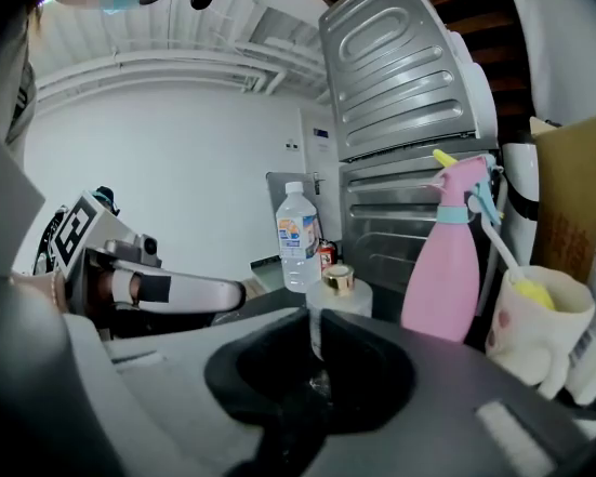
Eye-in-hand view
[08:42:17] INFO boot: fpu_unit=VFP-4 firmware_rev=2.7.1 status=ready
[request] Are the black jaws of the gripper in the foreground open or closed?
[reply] The jaws appear to be nearly closed, with only a narrow gap between their tips.
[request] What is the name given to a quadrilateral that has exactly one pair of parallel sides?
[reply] Such a quadrilateral is called a trapezoid, or a trapezium in British English.
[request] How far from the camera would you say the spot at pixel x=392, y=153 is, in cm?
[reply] 41.2
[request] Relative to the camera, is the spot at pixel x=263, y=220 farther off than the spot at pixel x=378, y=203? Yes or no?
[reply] Yes.
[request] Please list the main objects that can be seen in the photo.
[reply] Clear plastic bottle, pink spray bottle, white mug, cardboard box, metallic panels, black gripper
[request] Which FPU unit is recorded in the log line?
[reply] VFP-4
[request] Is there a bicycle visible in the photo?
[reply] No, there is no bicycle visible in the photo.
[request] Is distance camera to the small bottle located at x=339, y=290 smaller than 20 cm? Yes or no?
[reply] Yes.
